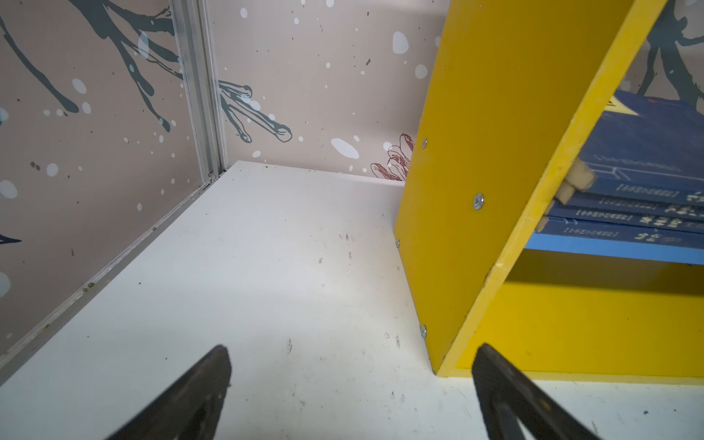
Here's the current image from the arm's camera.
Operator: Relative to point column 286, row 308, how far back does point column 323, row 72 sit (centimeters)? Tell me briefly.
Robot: Roughly 21.8 cm farther from the camera.
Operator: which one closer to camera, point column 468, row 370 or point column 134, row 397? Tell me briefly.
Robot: It's point column 134, row 397.
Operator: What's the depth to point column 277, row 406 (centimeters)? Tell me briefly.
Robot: Looks like 17.8 cm.
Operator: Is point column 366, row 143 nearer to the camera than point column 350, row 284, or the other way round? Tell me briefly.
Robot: Point column 350, row 284 is in front.
